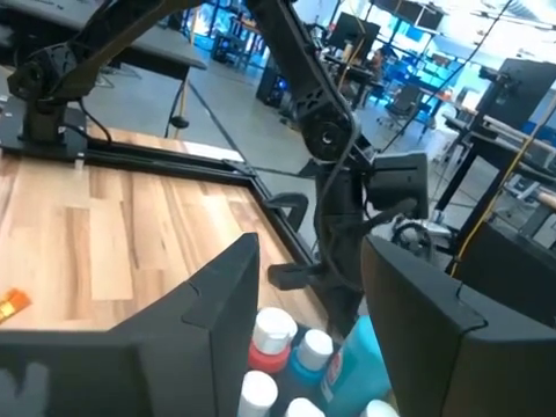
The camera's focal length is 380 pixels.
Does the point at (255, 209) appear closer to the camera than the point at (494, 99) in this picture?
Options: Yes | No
Yes
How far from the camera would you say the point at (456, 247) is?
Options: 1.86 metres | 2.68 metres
2.68 metres
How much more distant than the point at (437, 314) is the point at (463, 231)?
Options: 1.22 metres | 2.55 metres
2.55 metres
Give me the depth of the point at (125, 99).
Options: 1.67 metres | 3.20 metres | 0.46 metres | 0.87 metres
3.20 metres
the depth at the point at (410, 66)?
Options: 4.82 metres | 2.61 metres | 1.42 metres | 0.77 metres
4.82 metres
